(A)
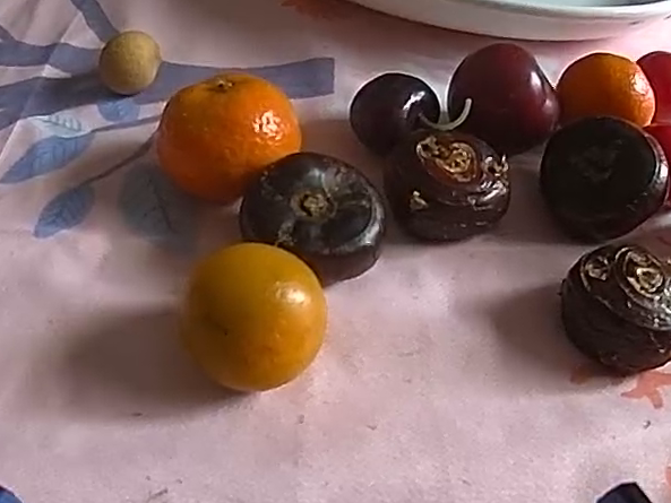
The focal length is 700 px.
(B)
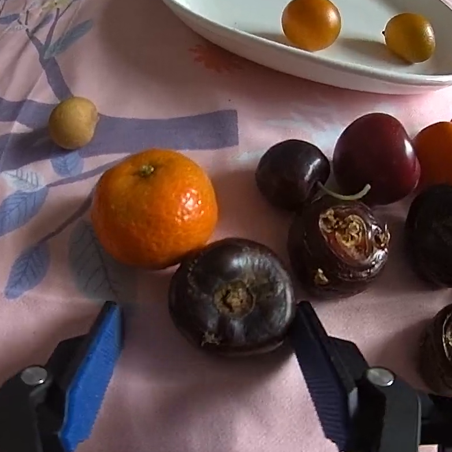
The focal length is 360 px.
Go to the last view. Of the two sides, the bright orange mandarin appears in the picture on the left.
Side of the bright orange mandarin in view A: left.
